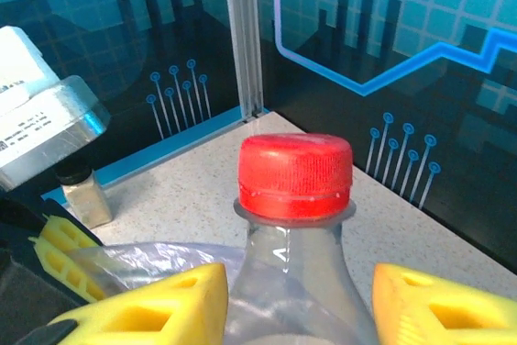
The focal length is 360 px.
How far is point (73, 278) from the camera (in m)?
0.15
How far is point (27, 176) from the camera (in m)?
0.13
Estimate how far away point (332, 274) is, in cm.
9.6
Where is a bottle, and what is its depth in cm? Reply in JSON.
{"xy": [82, 190], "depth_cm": 49.8}
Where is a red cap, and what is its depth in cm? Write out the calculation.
Position in the image: (294, 176)
Endpoints: (238, 177), (351, 177)
Span in the image = 351 - 238 = 113 px
Real span ~ 3.0 cm
Distance = focal length * real span / span in the image = 360 * 3.0 / 113 = 9.6 cm
